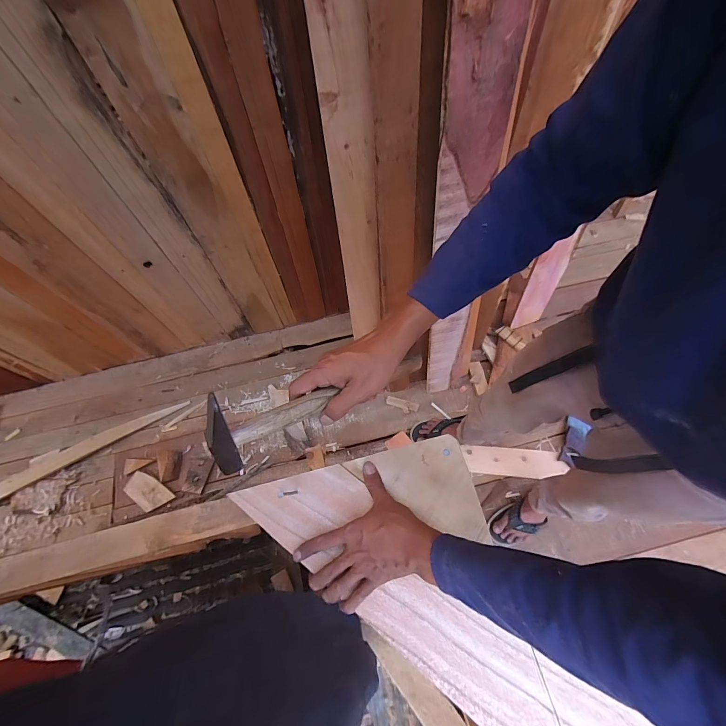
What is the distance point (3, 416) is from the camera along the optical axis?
1.357m

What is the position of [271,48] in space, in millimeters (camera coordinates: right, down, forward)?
(-174, -597, 641)

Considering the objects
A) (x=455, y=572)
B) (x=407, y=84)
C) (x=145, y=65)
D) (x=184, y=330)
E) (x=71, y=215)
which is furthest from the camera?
(x=184, y=330)

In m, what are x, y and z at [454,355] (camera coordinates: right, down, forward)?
(0.312, -0.026, 1.152)

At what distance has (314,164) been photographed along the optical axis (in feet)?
2.800

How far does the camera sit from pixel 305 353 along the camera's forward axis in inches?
54.39

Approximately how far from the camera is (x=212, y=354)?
1.403 m

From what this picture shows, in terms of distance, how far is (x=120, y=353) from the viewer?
134.3 centimetres

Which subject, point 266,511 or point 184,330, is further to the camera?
point 184,330

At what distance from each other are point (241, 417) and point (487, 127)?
3.783ft

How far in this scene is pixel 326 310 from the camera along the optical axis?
139.6 centimetres

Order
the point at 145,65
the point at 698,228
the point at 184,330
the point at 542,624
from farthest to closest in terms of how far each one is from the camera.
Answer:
the point at 184,330, the point at 145,65, the point at 542,624, the point at 698,228

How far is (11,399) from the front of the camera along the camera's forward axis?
138.9 cm

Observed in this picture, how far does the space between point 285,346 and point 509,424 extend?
3.035 ft

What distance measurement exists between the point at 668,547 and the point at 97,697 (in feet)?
4.679

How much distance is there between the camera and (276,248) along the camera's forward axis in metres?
1.074

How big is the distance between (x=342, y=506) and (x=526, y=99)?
766 millimetres

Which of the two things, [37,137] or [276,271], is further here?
[276,271]

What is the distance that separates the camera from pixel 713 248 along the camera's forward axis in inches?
7.85

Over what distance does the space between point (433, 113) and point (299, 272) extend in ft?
2.257

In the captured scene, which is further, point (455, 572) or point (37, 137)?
point (37, 137)

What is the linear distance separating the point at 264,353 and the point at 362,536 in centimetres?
111.2

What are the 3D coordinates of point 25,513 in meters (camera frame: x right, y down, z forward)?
(-1.181, 0.525, 1.181)
